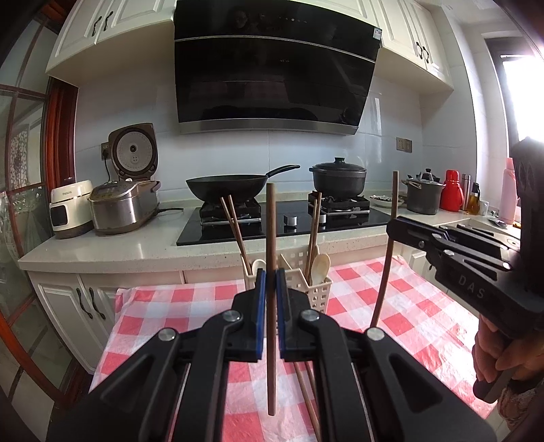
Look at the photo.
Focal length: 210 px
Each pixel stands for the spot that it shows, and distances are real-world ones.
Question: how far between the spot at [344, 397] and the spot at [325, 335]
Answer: 2.8 centimetres

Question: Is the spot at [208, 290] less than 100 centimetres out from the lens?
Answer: yes

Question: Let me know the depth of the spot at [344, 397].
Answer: 4.1 centimetres

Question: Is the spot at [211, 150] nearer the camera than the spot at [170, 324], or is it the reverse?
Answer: the spot at [170, 324]

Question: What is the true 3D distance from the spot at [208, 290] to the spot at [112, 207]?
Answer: 46.6 centimetres

